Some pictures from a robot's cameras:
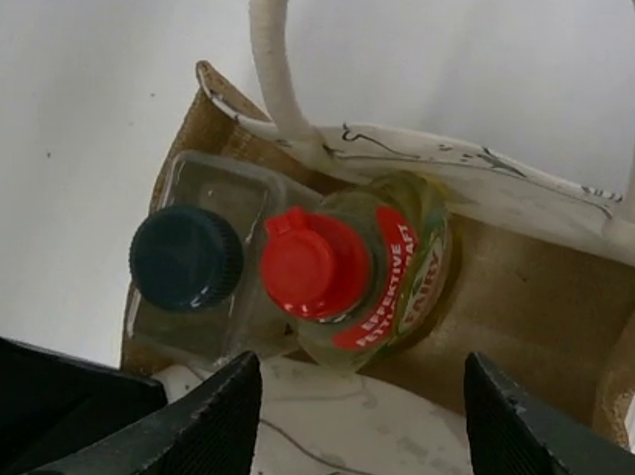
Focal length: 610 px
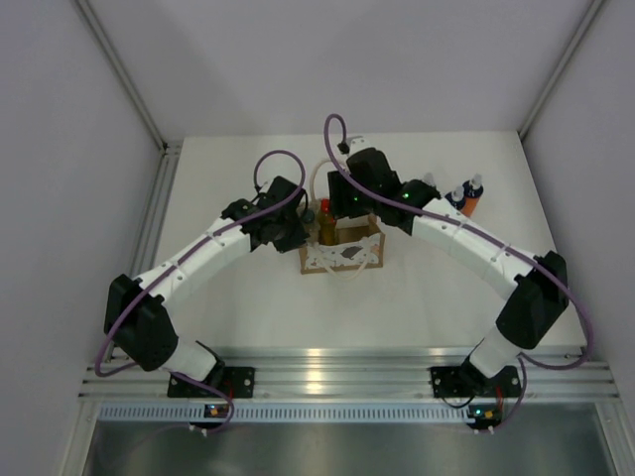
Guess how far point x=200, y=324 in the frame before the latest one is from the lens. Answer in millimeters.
213 mm

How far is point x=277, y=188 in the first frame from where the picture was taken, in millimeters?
213 mm

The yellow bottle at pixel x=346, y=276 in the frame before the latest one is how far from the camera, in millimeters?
165 mm

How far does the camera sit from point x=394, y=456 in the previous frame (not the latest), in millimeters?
244 mm

